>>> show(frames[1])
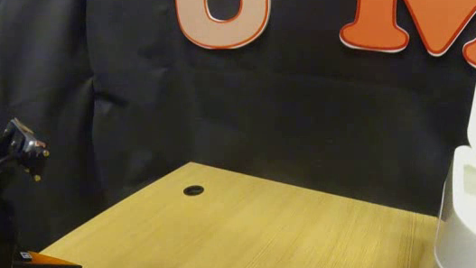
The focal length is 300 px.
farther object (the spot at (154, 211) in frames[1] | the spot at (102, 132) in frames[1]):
The spot at (102, 132) in frames[1].
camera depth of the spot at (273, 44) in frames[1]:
57.4 centimetres.
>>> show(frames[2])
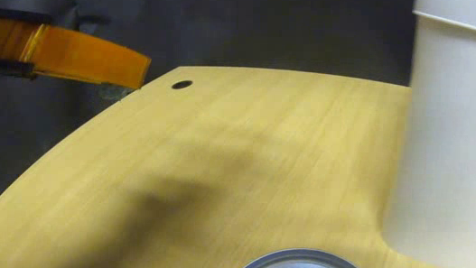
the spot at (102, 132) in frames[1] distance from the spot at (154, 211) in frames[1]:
36.2 centimetres.
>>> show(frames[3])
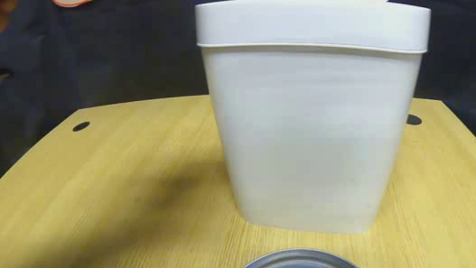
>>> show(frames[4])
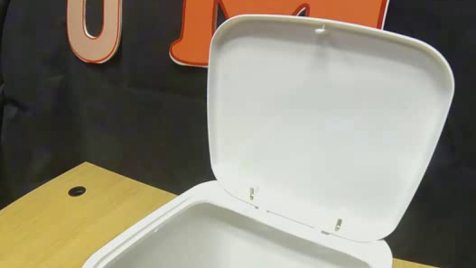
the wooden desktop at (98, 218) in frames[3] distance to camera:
38.5 centimetres.
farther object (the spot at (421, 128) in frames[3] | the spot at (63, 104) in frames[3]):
The spot at (63, 104) in frames[3].
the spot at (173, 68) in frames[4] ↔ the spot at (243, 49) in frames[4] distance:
30.4 centimetres.
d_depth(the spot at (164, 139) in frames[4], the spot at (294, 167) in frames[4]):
37.3 centimetres.
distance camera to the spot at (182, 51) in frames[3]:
62.2 centimetres.
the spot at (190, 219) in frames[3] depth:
35.6 centimetres.
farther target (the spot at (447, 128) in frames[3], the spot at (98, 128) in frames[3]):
The spot at (98, 128) in frames[3].
